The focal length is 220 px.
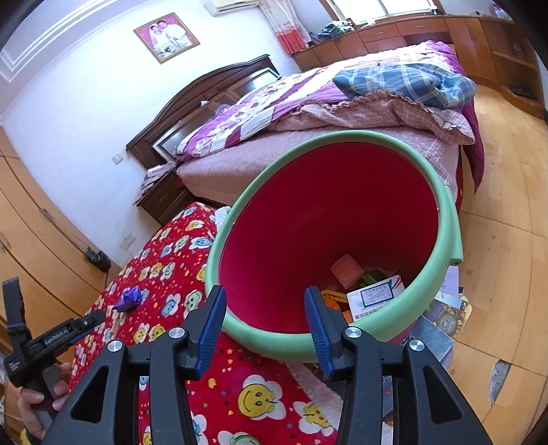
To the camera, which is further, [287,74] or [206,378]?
[287,74]

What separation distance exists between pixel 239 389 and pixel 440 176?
456 millimetres

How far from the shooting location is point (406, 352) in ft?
0.20

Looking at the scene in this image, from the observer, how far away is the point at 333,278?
0.37 metres

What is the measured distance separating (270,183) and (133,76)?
93.08 inches

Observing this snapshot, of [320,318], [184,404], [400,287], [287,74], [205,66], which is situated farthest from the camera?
[287,74]

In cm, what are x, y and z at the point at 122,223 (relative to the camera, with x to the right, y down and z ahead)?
(-147.2, -1.6, 174.6)

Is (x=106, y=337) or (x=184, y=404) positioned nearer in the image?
(x=184, y=404)

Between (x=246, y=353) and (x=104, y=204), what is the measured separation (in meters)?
2.17

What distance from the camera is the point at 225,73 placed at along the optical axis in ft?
6.77

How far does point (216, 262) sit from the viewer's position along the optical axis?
0.22 m

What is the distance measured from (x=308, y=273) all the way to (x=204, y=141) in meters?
1.51

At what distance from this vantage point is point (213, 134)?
1.57 metres

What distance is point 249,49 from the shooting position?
218.0cm

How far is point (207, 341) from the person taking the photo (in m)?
0.07

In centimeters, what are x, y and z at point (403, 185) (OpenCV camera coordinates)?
(13.7, -4.1, 19.9)

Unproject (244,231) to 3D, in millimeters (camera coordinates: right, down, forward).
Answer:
(-37, 11, 275)

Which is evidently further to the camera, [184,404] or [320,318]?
[320,318]

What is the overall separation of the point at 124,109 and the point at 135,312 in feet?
7.12

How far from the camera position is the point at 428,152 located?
0.33 meters

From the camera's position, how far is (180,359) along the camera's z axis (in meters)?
0.06

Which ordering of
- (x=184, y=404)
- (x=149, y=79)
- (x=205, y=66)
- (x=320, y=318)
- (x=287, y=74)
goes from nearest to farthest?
1. (x=184, y=404)
2. (x=320, y=318)
3. (x=149, y=79)
4. (x=205, y=66)
5. (x=287, y=74)

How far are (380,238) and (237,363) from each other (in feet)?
0.87
